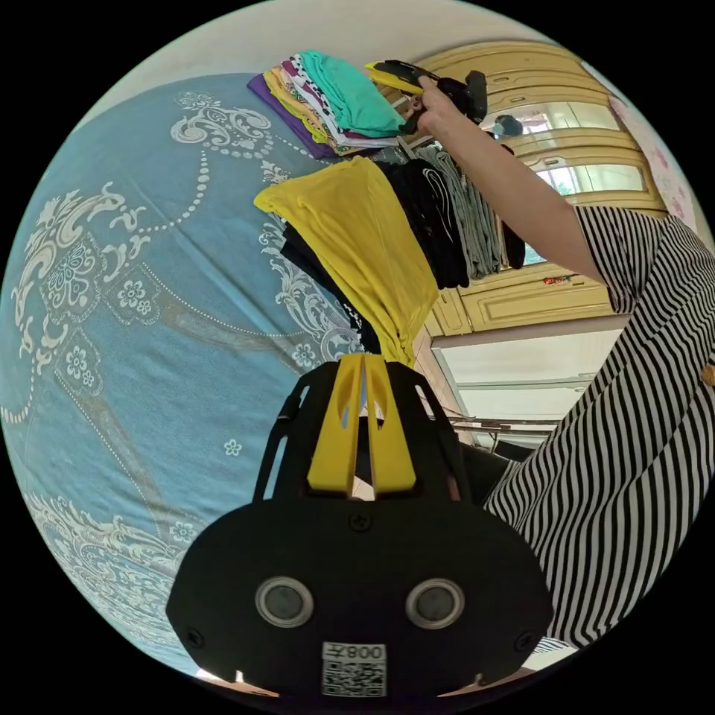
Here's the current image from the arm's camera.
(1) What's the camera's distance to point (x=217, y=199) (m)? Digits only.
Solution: 0.234
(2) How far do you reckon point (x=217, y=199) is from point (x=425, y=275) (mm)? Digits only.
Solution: 566
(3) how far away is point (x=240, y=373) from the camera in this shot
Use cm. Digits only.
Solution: 25.5
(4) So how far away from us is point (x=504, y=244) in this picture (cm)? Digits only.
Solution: 50.9
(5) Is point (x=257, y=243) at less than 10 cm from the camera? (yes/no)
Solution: No
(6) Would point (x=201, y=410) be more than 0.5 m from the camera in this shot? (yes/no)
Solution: No
